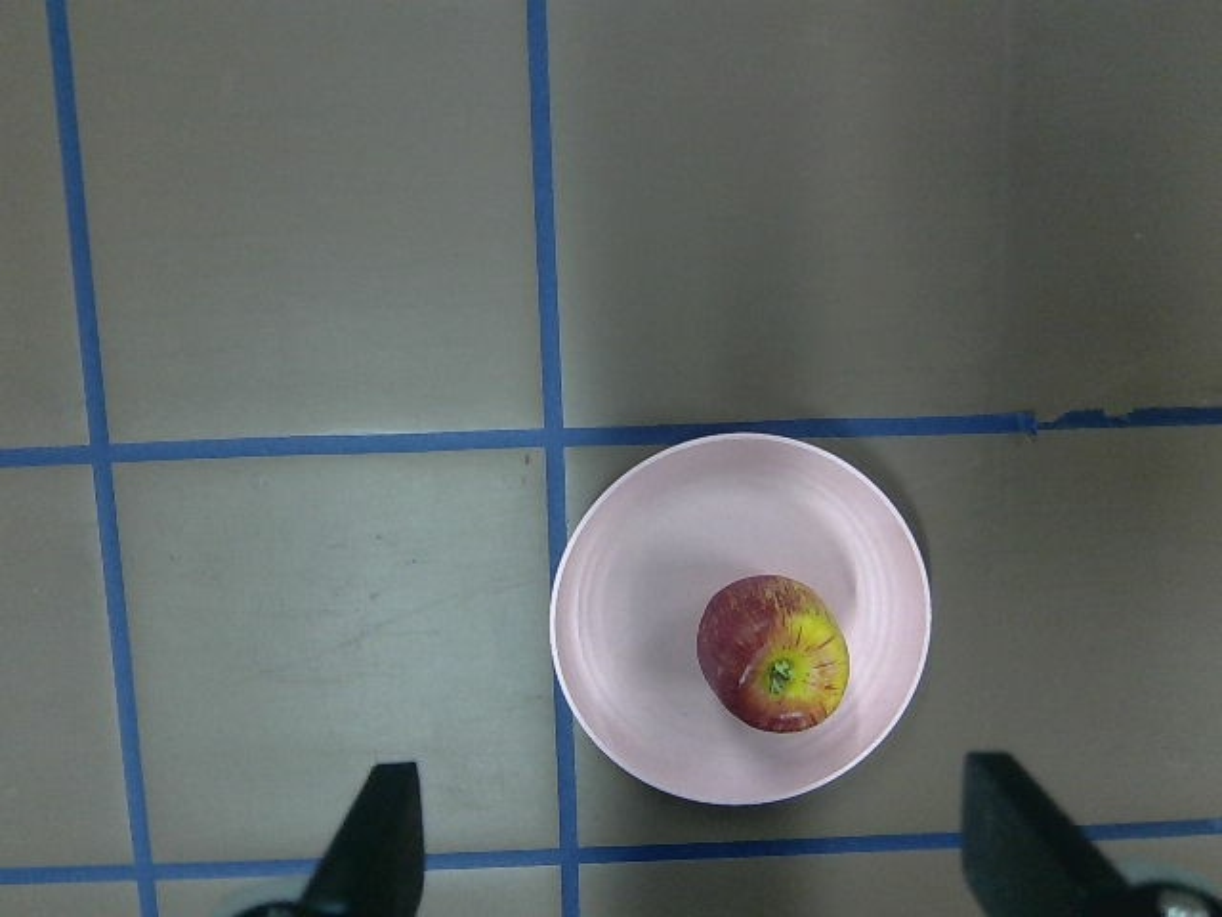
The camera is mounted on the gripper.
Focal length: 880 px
What would you say the width of the bowl is?
[a] 44 cm
[b] 13 cm
[c] 20 cm
[d] 30 cm
Answer: c
open gripper how much for the apple?
[a] 9 cm
[b] 7 cm
Answer: b
The apple is how far from the camera?
[a] 28 cm
[b] 41 cm
[c] 60 cm
Answer: b
